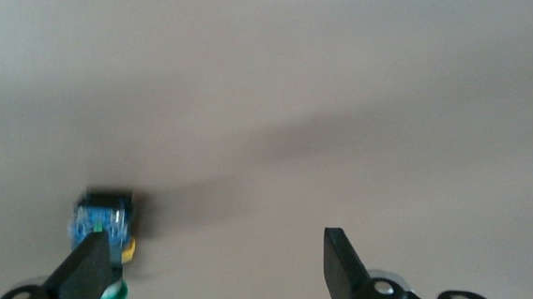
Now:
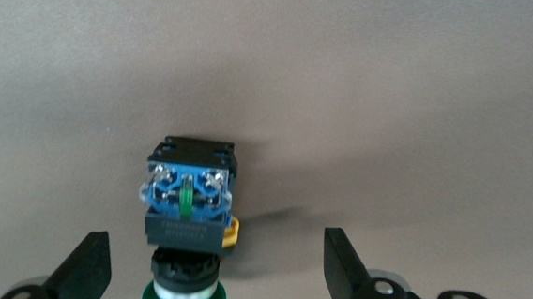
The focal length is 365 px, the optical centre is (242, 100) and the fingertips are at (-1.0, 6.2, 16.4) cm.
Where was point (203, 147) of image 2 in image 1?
[110, 195]
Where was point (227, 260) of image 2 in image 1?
[128, 268]
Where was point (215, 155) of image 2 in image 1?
[117, 199]
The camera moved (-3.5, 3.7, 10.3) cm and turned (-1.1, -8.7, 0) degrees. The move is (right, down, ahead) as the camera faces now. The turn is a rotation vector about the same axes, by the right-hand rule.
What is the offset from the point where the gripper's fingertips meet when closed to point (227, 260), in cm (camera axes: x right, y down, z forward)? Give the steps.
Match in image 1: (128, 268)
Lens distortion: small
Without the rotation = (128, 268) rotated by (1.1, 8.7, 0) degrees = (187, 254)
Disparity in x = 187 − 227 = -40 px
Pixels from centre = 187 − 242 = -55 px
Depth = (focal length × move right − pixels from centre × move ahead) ÷ disparity = (365 × (-3.5) − (-55) × 10.3) ÷ (-40) = (-1277.5 − (-566.5)) ÷ (-40) = -711 ÷ (-40) = 17.8 cm
Right of the camera = (x − centre x) × depth ÷ focal length = (227 − 242) × 17.8 ÷ 365 = -0.7 cm
Down from the camera = (y − centre y) × depth ÷ focal length = (260 − 100) × 17.8 ÷ 365 = 7.8 cm
Offset = (right, down, depth) − fingertips = (-0.7, 7.8, 17.8) − (-1.0, 6.2, 16.4) = (0.3, 1.6, 1.4) cm
Between the fingers? maybe
